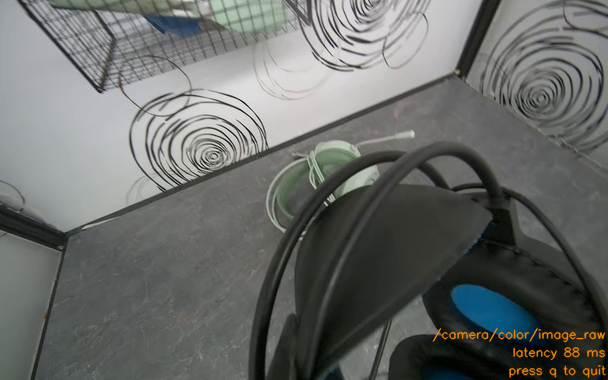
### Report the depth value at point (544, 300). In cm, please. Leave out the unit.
12.9

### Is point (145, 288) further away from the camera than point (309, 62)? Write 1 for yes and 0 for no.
0

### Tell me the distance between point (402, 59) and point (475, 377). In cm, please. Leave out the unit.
64.6

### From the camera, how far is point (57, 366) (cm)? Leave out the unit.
39.6

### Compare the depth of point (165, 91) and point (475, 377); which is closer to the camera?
point (475, 377)

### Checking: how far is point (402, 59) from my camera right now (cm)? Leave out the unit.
60.0

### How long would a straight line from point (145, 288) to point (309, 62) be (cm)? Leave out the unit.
57.3

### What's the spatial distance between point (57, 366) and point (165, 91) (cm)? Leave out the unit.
51.4

